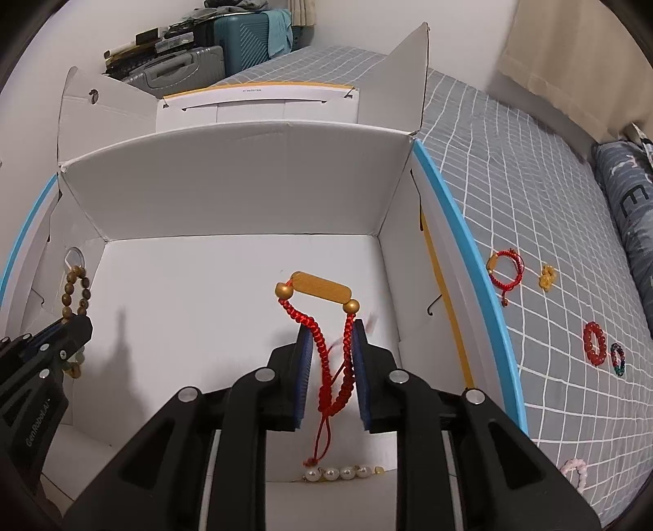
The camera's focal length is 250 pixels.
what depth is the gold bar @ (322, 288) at 115 millimeters
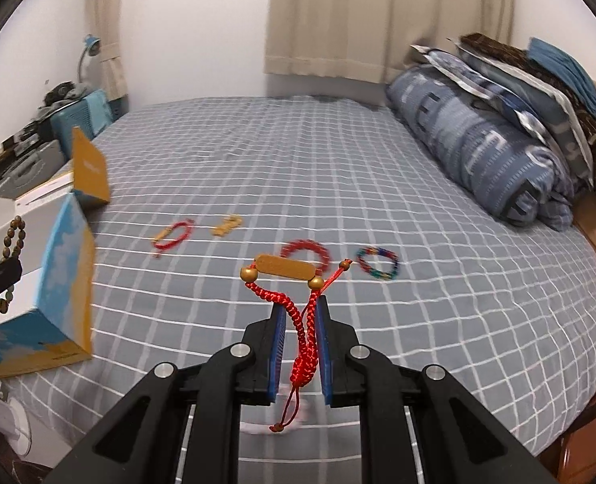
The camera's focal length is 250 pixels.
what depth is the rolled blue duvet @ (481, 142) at 460 millimeters
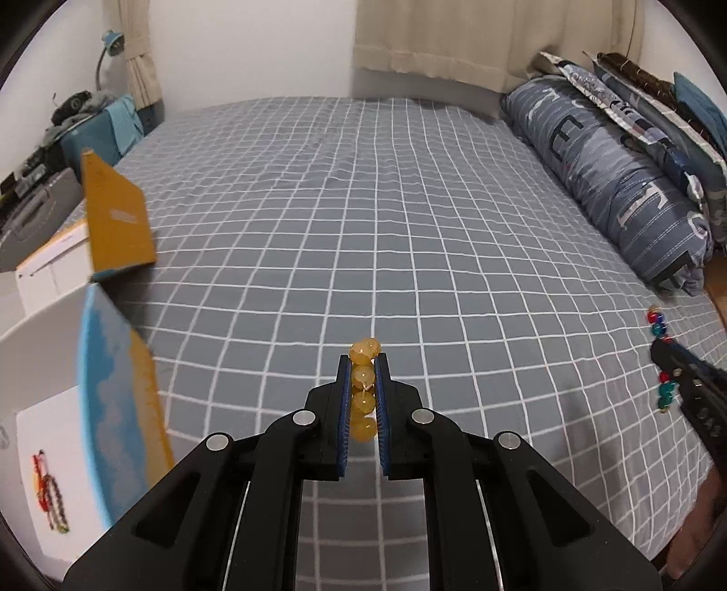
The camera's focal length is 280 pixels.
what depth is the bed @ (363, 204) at 459 millimeters
